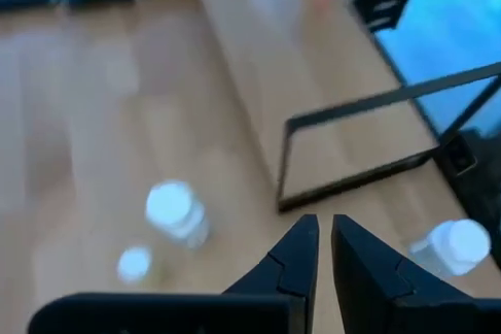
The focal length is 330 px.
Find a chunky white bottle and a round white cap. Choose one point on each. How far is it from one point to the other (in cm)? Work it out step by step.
Chunky white bottle: pixel (453, 249), depth ≈ 30.5 cm
Round white cap: pixel (133, 268), depth ≈ 28.9 cm
Offset across the image ≈ 28.7 cm
Depth offset = 30.5 - 28.9 = 1.6 cm
Total distance = √(offset across the image² + depth offset²) = √(28.7² + 1.6²) = 28.7 cm
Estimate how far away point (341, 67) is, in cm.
43.7
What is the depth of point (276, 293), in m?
0.059
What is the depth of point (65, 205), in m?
0.366
